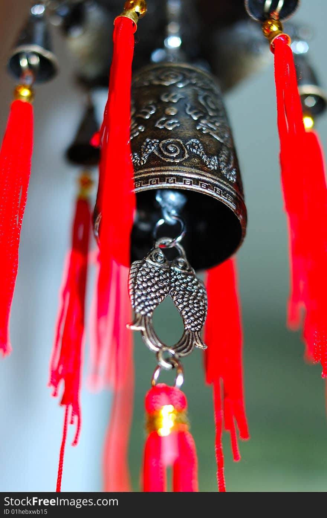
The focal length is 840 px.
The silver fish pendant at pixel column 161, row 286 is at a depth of 24 centimetres.
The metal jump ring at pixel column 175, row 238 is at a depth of 26 centimetres.
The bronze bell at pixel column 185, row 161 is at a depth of 24 centimetres.
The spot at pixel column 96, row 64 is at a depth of 32 centimetres.
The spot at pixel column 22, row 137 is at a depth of 25 centimetres.
